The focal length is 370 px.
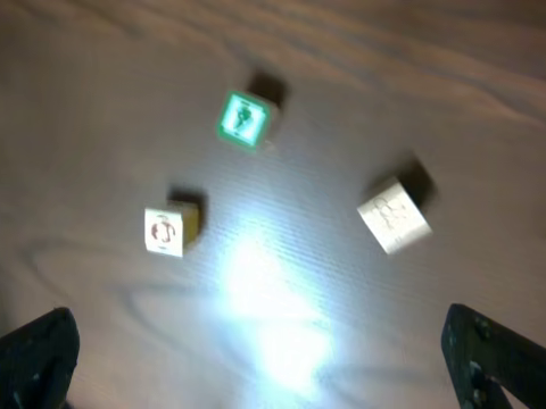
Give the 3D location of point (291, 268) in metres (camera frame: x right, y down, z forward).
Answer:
(0.014, 0.049, 0.285)

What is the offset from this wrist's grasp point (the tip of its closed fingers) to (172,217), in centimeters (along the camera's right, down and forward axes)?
(-6.7, -2.5, 16.8)

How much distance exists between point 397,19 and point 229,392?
12.65 inches

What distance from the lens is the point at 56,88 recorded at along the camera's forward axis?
293 mm

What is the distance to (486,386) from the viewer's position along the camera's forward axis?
0.264 ft

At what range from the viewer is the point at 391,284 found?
0.271m

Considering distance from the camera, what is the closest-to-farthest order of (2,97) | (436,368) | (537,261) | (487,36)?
(487,36) < (537,261) < (436,368) < (2,97)

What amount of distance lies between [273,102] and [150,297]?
199mm

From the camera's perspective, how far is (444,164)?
244 millimetres

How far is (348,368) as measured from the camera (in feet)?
0.970

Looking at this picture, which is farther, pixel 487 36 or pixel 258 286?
pixel 258 286

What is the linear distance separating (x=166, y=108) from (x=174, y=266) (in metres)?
0.130

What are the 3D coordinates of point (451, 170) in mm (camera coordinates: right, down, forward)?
(115, -22, 244)

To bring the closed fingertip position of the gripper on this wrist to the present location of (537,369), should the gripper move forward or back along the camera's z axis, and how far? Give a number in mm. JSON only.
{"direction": "back", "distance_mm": 28}

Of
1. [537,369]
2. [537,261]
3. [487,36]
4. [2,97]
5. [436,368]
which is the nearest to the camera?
[537,369]

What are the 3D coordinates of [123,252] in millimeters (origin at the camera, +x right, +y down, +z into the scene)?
(-132, 42, 317)

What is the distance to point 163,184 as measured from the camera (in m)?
0.293

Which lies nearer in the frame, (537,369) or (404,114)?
(537,369)

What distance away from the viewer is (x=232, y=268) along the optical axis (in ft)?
0.975

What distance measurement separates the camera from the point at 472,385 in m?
0.083

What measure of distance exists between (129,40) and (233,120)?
114 millimetres

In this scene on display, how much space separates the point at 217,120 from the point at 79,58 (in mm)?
126

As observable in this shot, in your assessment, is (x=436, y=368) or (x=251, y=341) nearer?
(x=436, y=368)

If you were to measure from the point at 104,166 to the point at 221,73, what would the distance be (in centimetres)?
12.8

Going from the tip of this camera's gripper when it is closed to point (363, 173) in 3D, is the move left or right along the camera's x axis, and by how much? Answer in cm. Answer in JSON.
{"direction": "right", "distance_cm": 6.7}

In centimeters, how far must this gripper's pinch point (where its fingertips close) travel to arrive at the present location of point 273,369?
24.2

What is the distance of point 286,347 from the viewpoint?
0.304 metres
